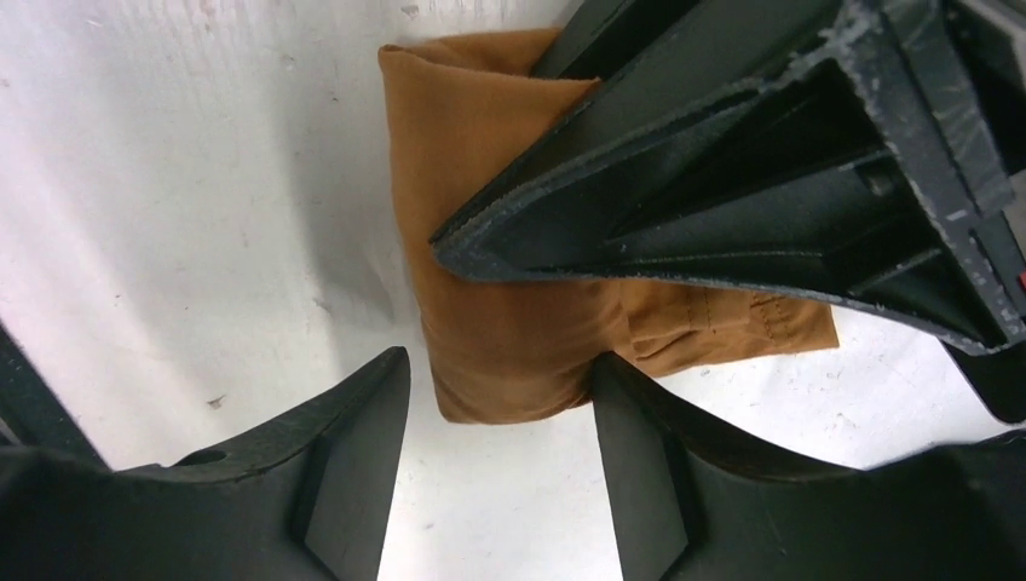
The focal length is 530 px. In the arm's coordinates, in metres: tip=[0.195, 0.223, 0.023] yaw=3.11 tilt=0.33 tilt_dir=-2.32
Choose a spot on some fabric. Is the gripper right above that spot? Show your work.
Fabric: at (518, 335)
Where the gripper would land: (498, 354)
Gap right in the picture ≈ 0.002 m
Gap up in the picture ≈ 0.017 m
Picture right, in the arm's axes = (cos(yaw), sin(yaw)) = (cos(3.11), sin(3.11)) = (-1.000, 0.032)
Picture up, in the arm's axes = (-sin(yaw), cos(yaw)) = (-0.032, -1.000)
Move = gap right * picture right + gap up * picture up = 0.002 * (-1.000, 0.032) + 0.017 * (-0.032, -1.000) = (-0.003, -0.017) m
Target = tip + move = (0.195, 0.223) + (-0.003, -0.017) = (0.192, 0.206) m
Length of the move = sqrt((-0.003)^2 + (-0.017)^2) = 0.017 m
Lined up (within 0.02 m)? 0.017 < 0.02, so yes
